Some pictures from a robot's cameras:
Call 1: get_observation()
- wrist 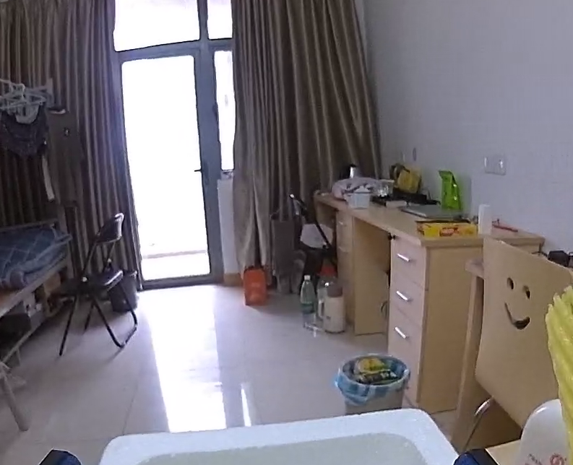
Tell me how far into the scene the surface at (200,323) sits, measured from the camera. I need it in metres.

2.79 m.

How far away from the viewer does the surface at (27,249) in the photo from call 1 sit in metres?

2.68 m.

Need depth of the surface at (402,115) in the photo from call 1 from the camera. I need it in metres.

2.97 m.

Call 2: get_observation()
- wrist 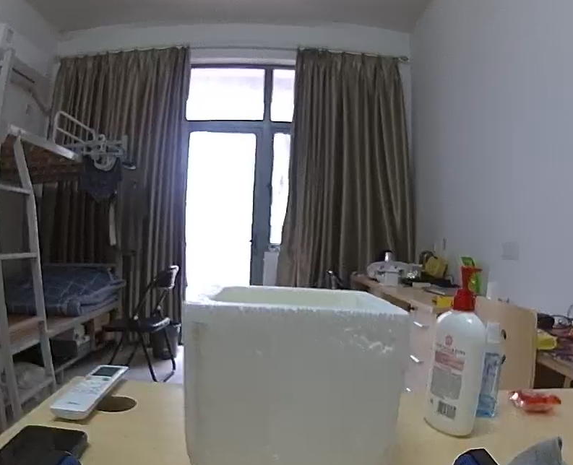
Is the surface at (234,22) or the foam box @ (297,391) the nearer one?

The foam box @ (297,391).

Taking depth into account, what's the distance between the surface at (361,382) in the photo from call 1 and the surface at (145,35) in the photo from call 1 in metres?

3.18 m.

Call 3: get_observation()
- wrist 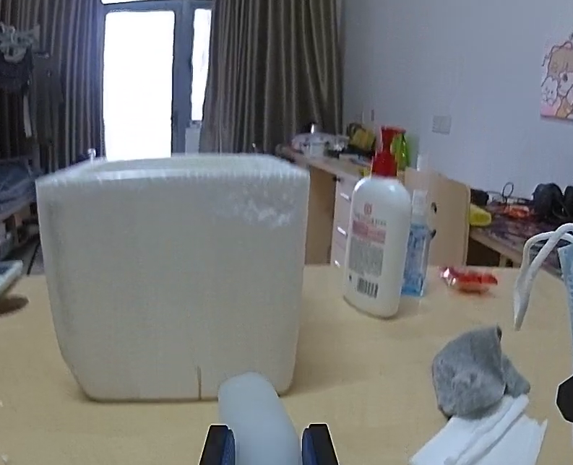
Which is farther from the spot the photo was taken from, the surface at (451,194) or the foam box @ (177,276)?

The surface at (451,194).

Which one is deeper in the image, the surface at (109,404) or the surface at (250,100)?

The surface at (250,100).

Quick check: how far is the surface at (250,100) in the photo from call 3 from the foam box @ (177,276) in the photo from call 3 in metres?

3.45 m.

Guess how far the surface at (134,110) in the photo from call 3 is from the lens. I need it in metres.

3.55 m.

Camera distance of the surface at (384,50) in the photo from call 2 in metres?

3.93 m.

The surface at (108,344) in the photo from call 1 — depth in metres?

2.50 m.

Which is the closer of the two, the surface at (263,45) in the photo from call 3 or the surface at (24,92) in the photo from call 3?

The surface at (24,92) in the photo from call 3.

